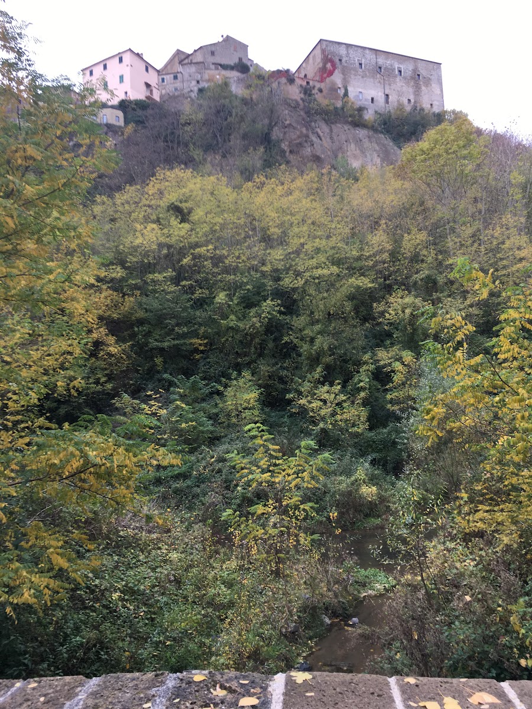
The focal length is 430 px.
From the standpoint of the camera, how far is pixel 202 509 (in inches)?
376

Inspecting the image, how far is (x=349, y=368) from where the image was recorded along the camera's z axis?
14523 millimetres

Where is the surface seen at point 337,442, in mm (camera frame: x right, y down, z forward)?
(2103, 2591, 12805)

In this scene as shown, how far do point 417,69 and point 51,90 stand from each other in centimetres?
5492

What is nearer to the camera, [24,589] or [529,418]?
[24,589]

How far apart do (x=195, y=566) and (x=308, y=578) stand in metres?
1.60

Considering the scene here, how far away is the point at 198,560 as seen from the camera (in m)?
6.01

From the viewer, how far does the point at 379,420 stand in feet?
44.6

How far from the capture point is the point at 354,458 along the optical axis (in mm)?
11977

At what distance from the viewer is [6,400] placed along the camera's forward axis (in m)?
6.22

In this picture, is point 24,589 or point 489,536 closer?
point 24,589

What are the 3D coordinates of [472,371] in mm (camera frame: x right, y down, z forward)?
(2118, 173, 4461)

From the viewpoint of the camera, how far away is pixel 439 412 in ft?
14.6

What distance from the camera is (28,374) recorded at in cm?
502

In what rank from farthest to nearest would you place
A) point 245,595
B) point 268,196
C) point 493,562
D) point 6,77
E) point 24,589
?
point 268,196 → point 245,595 → point 493,562 → point 6,77 → point 24,589

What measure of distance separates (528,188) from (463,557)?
56.0 feet

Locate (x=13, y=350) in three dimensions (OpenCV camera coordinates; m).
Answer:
(-3.54, -0.06, 6.07)

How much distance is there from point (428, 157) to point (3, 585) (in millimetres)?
18958

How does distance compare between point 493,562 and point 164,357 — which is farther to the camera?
point 164,357

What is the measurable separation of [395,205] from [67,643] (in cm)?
1762

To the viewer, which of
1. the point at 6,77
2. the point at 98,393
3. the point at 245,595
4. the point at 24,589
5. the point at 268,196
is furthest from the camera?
the point at 268,196

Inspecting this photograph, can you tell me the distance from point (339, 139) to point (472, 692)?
40.3 m

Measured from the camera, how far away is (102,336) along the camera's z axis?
14102mm
